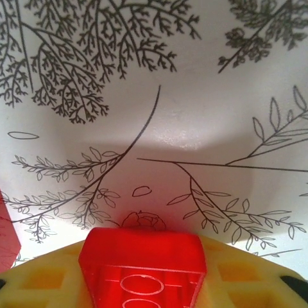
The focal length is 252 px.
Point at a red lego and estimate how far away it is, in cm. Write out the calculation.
Location: (142, 256)
Endpoints: (81, 268), (206, 268)
Apparent span = 206 − 81 = 125 px
Actual span ≈ 3.4 cm
Distance from the camera = focal length × actual span / apparent span = 252 × 3.4 / 125 = 6.9 cm
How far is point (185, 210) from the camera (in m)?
0.08
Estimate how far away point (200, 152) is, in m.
0.07
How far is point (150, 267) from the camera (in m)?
0.07
